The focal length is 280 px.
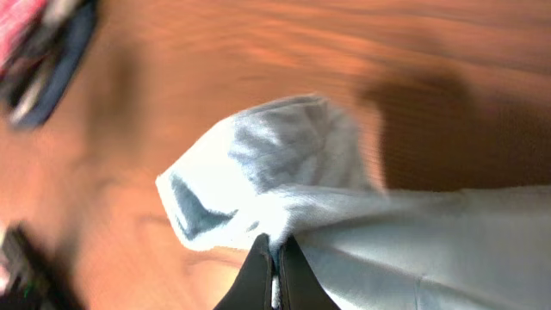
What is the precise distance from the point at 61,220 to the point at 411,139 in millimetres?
526

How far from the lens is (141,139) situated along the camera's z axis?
35.9 centimetres

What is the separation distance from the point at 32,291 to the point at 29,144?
1.017 feet

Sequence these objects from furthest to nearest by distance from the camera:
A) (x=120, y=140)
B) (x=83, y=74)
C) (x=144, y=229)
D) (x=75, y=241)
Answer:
(x=83, y=74) → (x=75, y=241) → (x=120, y=140) → (x=144, y=229)

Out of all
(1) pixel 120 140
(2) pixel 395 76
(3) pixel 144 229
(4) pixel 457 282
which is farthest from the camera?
(1) pixel 120 140

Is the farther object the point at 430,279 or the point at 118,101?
the point at 118,101

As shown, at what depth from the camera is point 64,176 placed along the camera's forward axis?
467 millimetres

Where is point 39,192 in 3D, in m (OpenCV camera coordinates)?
(-0.435, 0.072, 0.515)

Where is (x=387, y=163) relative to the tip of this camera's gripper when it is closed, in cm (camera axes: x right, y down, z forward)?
(8.1, -2.8, 10.2)

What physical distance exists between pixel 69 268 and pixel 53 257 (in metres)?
0.059

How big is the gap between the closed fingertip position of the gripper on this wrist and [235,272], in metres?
0.179

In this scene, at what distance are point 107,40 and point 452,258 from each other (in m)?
0.529

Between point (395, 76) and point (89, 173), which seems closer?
point (395, 76)

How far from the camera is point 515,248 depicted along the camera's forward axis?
14.6 cm

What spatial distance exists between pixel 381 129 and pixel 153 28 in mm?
336

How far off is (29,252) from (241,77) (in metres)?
0.484

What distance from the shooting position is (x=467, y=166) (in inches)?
6.74

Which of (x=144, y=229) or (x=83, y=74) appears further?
(x=83, y=74)

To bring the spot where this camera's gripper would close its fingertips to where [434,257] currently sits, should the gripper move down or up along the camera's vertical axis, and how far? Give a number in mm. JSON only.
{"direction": "down", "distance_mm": 26}

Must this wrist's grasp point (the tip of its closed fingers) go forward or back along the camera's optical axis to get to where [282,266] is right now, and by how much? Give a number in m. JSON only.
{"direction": "back", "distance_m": 0.025}

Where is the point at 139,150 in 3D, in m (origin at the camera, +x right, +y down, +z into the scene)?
(-0.173, -0.005, 0.360)

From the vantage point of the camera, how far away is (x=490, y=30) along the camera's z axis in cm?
17.4

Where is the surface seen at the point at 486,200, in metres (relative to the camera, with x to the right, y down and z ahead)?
(0.124, 0.027, 0.161)

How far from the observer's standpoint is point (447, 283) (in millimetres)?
157

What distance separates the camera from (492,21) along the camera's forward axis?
174mm

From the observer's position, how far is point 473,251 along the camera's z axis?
15.4cm

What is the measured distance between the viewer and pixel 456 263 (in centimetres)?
15.6
